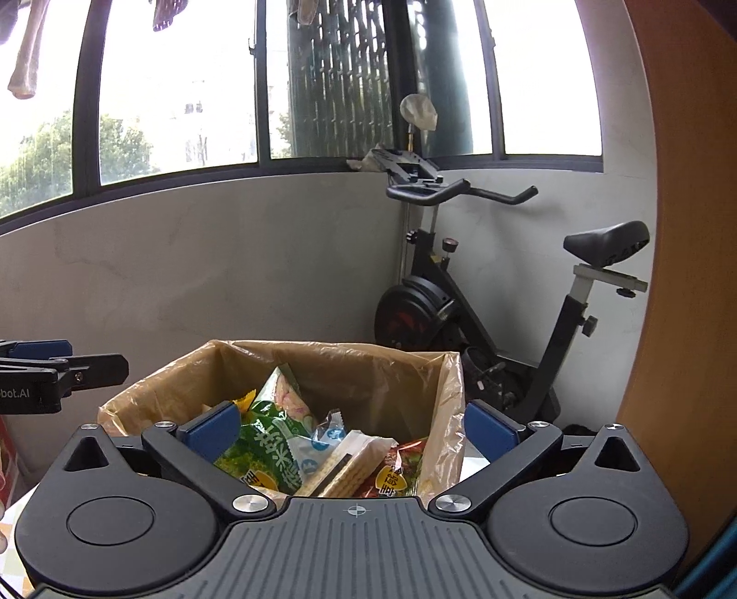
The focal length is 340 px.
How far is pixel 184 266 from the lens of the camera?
113.7 cm

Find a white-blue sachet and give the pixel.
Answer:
(323, 438)

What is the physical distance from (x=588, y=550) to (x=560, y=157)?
1.399m

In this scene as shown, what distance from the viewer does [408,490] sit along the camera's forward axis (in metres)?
0.252

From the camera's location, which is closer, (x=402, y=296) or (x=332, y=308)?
(x=402, y=296)

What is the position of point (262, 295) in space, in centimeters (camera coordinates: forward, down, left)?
(133.8, -10.1, 36.0)

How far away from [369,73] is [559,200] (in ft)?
4.184

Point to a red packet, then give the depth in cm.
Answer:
[392,477], 25.9 cm

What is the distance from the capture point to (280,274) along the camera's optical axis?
1.357m

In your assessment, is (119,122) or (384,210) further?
(384,210)

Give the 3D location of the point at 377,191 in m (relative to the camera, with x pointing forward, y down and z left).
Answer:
(1.495, -0.586, -0.107)

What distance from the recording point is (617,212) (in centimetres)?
79.6

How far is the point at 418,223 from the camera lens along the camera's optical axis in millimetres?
1563

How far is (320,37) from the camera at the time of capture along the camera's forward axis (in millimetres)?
1353

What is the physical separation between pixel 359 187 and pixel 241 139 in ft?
1.858

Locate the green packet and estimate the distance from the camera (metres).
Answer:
[277, 443], 0.295 metres

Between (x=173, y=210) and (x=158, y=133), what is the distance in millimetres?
397

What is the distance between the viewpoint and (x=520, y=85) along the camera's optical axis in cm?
106.2

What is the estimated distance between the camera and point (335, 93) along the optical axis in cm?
150.6

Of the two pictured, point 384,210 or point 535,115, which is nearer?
point 535,115

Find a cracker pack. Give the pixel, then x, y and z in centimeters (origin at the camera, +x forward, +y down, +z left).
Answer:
(355, 470), at (25.5, 11.7, -0.1)
